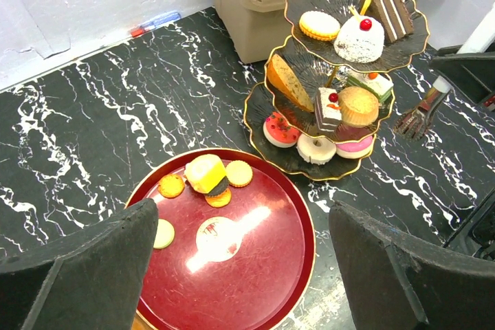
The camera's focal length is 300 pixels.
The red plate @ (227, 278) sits 13.2in from the gripper's fingertips.
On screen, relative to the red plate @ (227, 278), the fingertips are higher.
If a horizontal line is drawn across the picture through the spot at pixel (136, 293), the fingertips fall above it.
